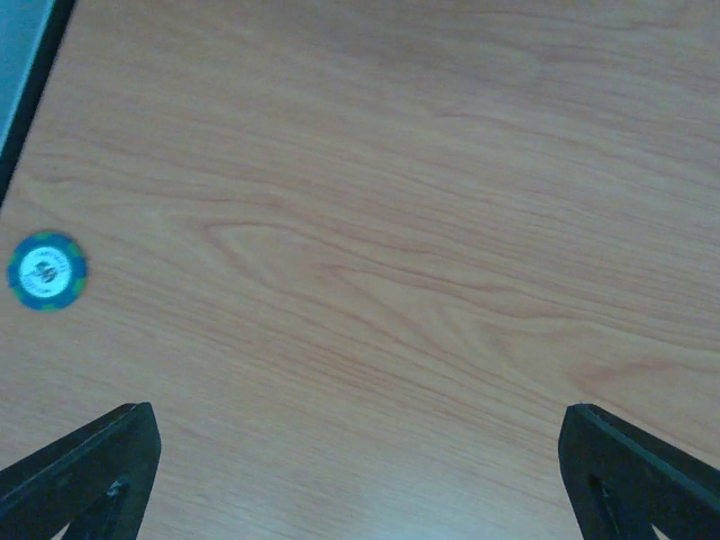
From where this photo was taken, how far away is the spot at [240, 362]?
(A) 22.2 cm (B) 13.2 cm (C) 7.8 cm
A
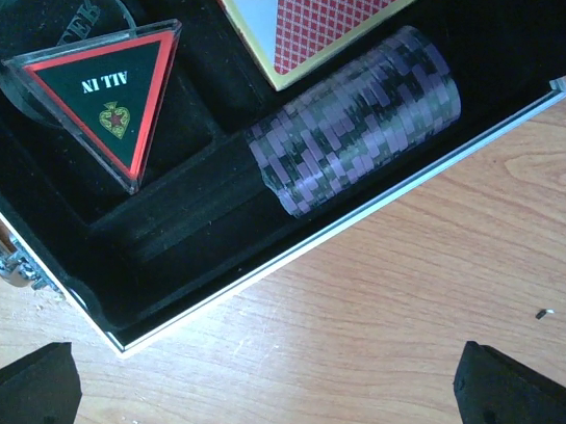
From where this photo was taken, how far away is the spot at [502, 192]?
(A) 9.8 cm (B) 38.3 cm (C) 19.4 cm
C
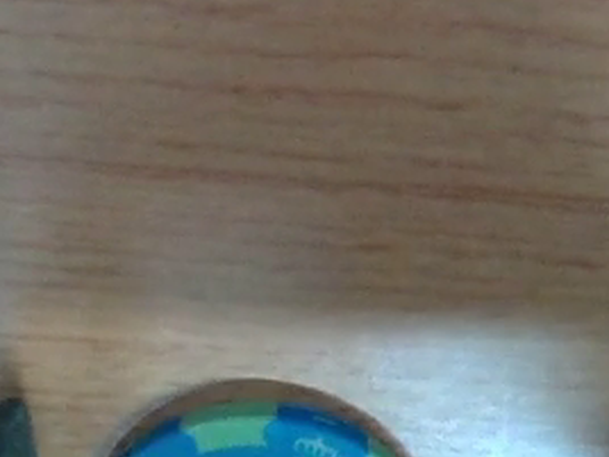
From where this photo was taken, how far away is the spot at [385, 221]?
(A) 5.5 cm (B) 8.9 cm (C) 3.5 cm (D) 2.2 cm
B
